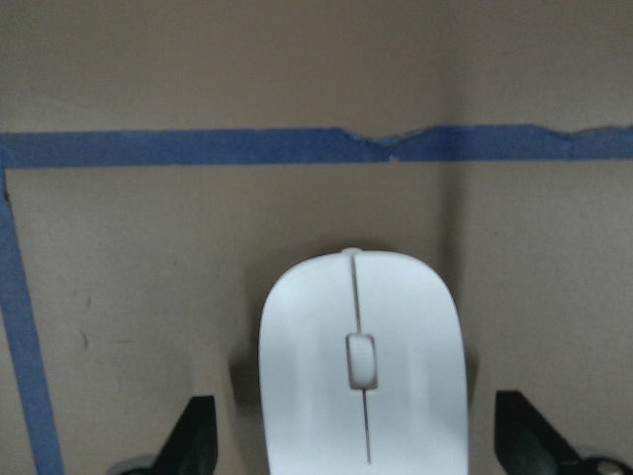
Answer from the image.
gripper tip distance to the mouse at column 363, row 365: 1.6 inches
